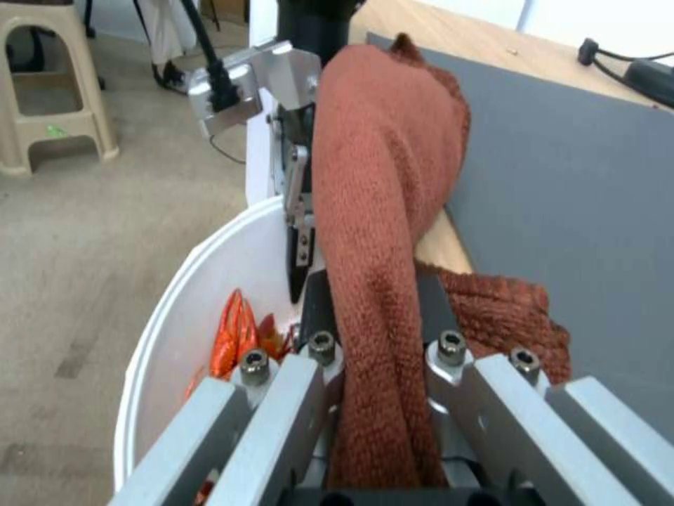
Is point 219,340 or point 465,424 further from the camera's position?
point 219,340

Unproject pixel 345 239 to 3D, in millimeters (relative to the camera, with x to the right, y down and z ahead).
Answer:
(2, -3, 101)

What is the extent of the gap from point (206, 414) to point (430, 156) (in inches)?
4.22

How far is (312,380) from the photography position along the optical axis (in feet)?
0.26

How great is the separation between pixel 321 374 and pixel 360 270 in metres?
0.02

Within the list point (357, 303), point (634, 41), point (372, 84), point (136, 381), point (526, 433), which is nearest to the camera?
point (526, 433)

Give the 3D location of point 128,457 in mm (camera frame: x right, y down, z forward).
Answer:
(-114, 83, 184)

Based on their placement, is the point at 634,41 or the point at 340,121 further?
the point at 634,41

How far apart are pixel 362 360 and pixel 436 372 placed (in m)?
0.02

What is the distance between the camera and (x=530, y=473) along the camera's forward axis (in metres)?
0.06

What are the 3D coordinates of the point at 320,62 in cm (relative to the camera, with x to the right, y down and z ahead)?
(-1.1, -9.2, 21.8)

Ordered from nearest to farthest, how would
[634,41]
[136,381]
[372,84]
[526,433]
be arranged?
1. [526,433]
2. [372,84]
3. [136,381]
4. [634,41]

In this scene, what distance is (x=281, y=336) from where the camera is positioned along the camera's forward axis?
30.5cm

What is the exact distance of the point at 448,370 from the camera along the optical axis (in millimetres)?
89

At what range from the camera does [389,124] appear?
118 mm

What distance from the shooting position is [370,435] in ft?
0.28

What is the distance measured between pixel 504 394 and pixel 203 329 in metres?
0.22

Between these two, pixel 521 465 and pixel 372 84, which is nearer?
pixel 521 465

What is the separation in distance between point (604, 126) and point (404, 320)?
0.42 meters

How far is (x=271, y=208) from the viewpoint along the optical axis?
272 millimetres

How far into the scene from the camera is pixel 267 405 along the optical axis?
0.07 meters

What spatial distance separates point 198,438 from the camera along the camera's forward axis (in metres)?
0.07
